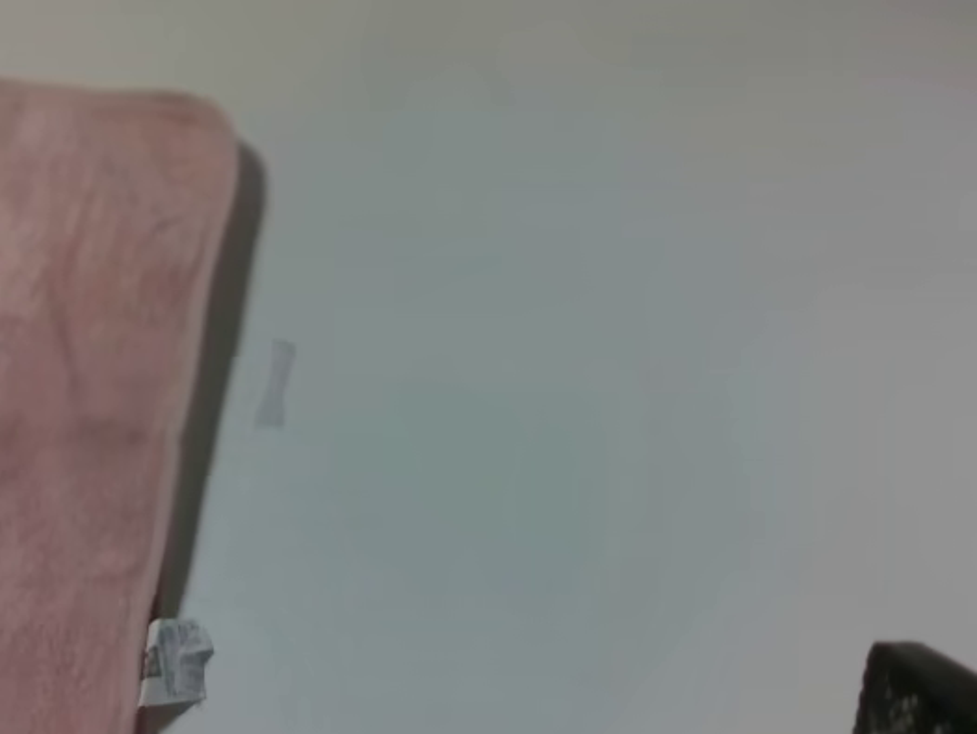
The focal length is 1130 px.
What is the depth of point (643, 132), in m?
0.514
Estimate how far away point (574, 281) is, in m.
0.474
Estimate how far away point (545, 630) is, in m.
0.403
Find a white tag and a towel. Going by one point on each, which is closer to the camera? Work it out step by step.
White tag: pixel (179, 651), depth: about 38.9 cm
Towel: pixel (4, 242), depth: about 44.8 cm
Compare the depths: 38.9 < 44.8
Closer to the camera: white tag
